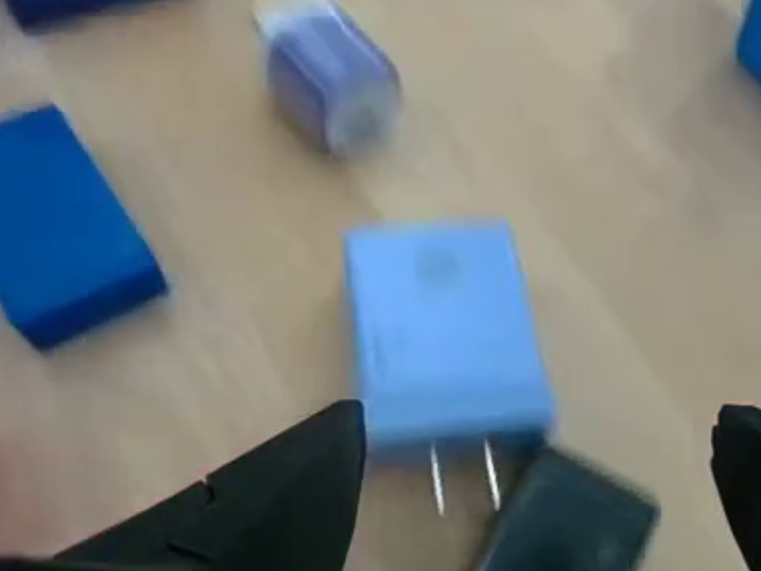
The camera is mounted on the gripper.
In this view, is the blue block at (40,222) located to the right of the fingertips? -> nope
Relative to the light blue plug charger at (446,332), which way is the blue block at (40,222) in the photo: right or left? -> left
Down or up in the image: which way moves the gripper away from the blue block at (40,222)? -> down
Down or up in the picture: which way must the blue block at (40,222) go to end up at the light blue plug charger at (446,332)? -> down
